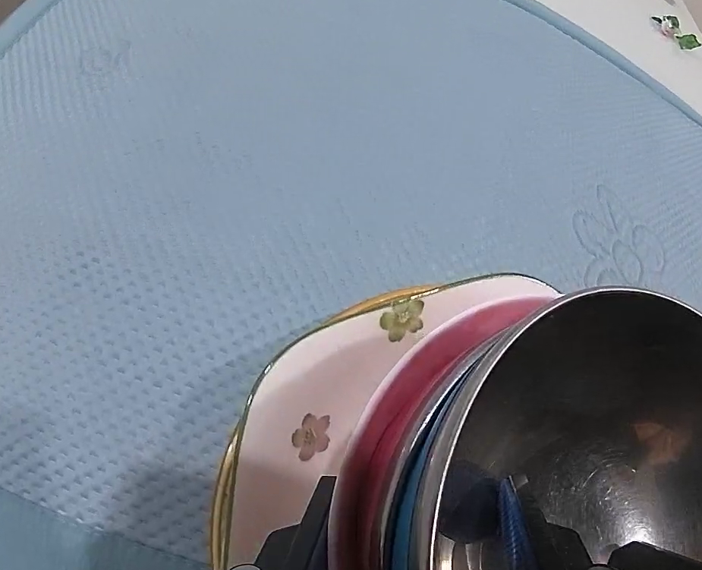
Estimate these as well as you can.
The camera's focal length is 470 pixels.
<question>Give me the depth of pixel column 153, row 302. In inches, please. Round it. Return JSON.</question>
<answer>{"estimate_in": 7}</answer>
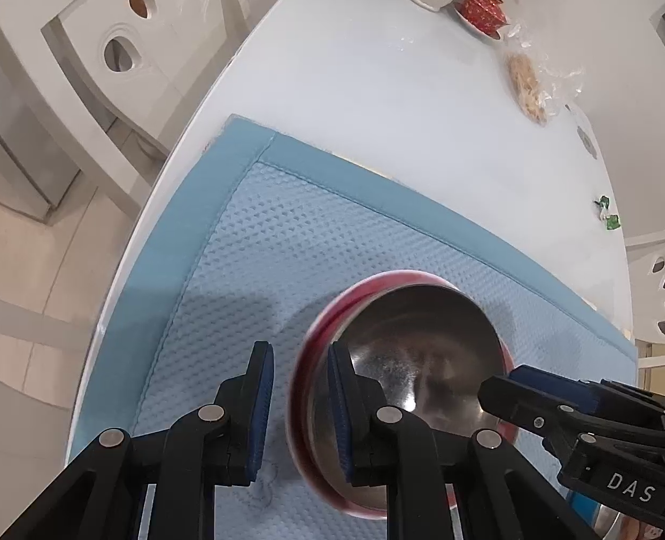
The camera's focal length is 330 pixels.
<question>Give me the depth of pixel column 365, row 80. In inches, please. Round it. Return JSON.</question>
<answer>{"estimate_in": 12}</answer>
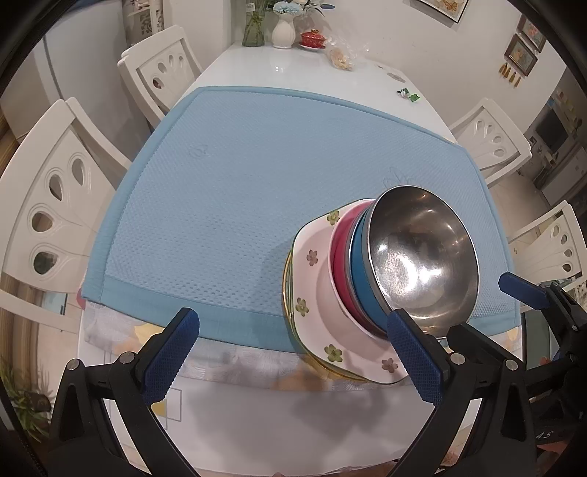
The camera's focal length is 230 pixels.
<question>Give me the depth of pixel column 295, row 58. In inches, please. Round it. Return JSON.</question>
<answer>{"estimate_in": 22}</answer>
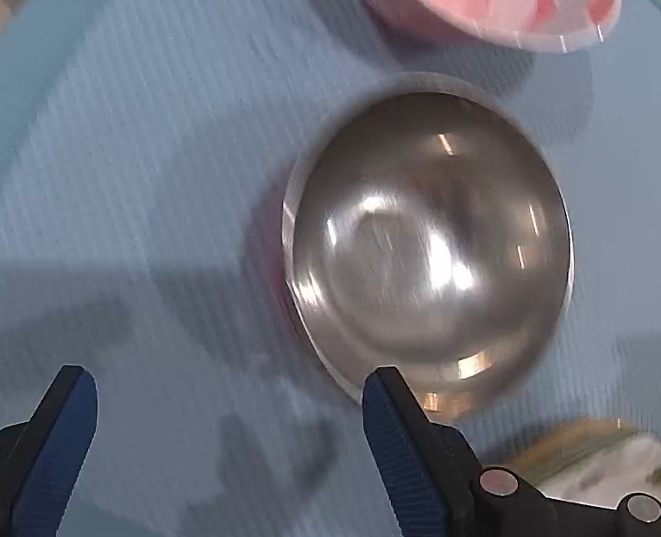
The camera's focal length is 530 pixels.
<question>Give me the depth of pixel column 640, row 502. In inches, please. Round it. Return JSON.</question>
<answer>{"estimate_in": 3}</answer>
